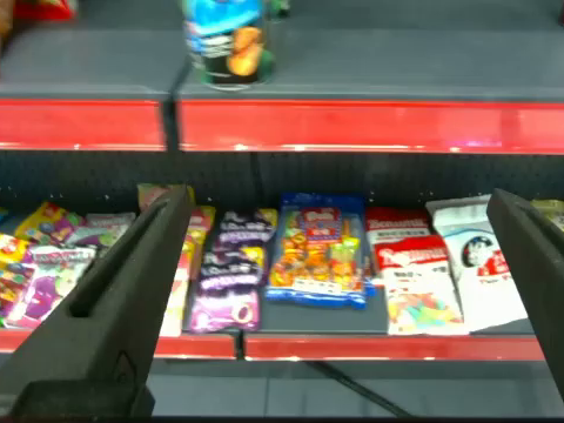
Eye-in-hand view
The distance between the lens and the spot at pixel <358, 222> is 713 millimetres.
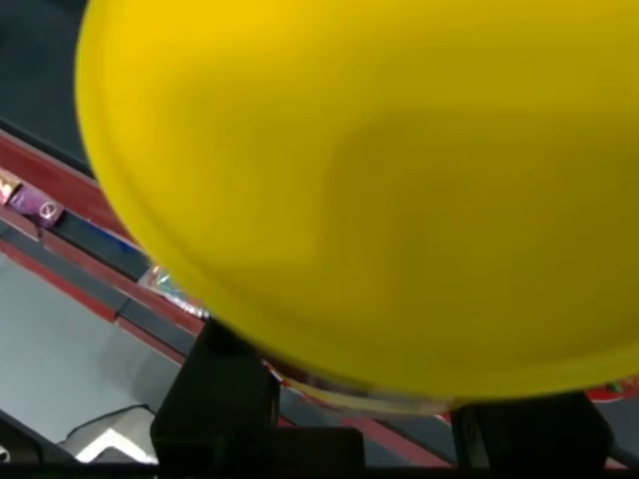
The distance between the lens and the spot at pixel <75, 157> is 351 millimetres.
